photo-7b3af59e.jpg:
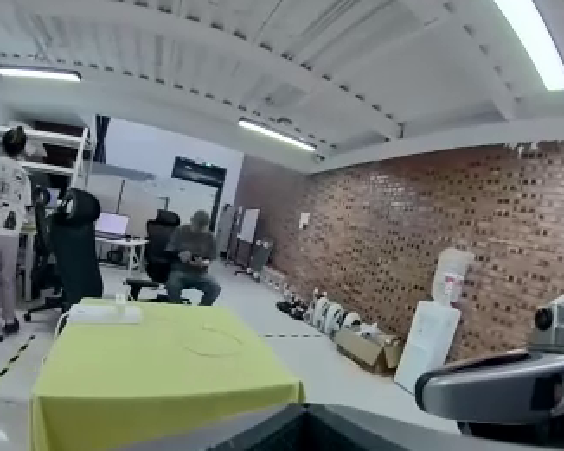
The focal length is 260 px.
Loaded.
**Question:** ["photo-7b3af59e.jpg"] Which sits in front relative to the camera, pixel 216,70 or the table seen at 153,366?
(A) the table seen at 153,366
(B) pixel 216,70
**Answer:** A

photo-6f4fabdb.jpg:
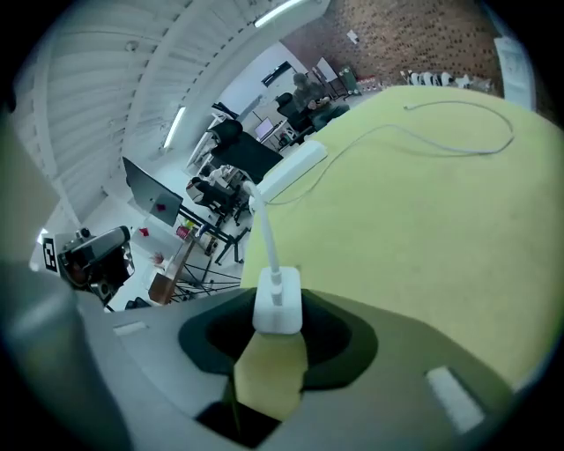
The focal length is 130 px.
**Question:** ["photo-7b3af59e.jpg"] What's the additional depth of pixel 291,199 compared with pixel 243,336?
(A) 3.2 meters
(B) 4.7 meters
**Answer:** B

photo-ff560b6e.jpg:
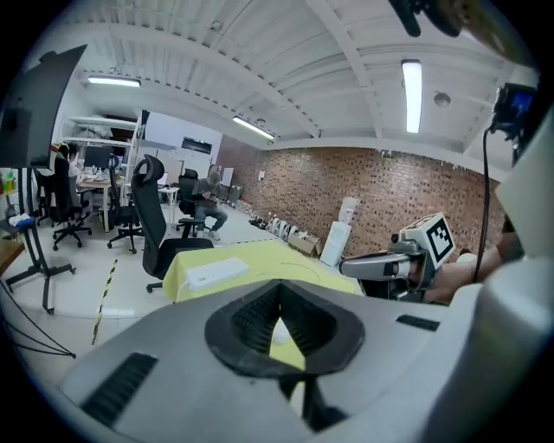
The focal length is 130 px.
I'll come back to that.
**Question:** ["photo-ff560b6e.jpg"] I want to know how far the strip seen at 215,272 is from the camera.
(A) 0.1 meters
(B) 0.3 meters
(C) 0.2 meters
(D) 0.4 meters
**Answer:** D

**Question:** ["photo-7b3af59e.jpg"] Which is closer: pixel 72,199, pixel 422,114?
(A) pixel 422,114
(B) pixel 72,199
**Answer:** B

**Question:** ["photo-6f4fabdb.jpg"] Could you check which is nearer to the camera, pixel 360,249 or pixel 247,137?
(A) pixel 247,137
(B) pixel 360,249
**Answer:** B

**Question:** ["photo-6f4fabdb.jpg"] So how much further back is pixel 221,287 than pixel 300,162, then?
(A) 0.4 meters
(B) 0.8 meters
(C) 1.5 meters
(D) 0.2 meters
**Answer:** C

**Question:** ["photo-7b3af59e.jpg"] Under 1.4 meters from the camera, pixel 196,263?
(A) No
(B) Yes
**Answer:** A

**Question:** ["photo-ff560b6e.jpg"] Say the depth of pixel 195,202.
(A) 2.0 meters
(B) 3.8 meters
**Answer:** A

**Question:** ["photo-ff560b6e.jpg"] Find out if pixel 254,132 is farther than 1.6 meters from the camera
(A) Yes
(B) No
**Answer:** A

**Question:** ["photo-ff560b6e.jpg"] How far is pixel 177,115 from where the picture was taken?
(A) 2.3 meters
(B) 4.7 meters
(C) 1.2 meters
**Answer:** A

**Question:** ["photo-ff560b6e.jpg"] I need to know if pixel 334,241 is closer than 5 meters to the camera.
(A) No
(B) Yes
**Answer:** B

